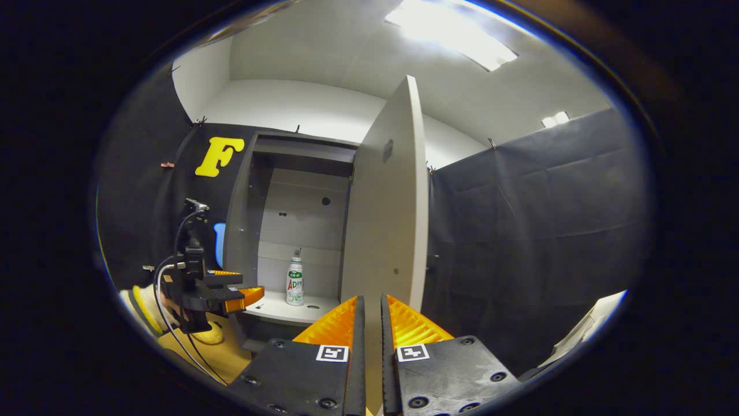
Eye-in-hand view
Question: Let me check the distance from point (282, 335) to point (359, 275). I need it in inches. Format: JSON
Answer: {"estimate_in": 21.4}

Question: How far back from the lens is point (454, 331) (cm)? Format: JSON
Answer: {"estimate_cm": 81.0}

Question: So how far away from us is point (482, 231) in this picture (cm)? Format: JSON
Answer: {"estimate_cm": 92.2}

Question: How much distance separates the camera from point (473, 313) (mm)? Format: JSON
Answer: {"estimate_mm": 776}

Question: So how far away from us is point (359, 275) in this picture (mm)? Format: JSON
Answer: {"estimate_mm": 333}

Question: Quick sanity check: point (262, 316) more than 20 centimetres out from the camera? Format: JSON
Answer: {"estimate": true}

